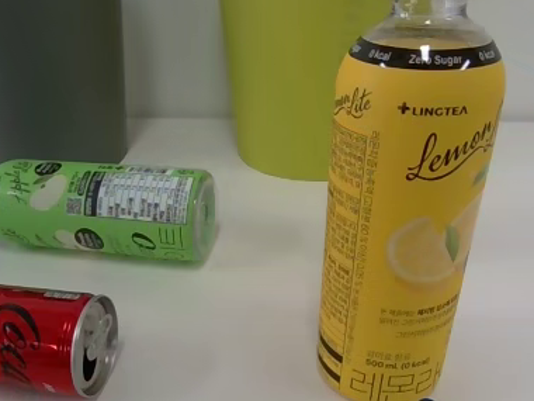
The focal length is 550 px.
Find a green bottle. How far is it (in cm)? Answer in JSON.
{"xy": [87, 210], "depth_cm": 37.4}
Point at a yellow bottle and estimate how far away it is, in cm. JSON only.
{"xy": [412, 192], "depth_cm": 20.8}
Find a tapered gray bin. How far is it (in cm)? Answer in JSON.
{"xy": [18, 23], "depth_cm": 42.5}
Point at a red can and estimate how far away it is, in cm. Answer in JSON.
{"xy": [7, 336], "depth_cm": 26.8}
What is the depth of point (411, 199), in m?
0.21
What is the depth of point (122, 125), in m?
0.56
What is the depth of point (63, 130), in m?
0.50
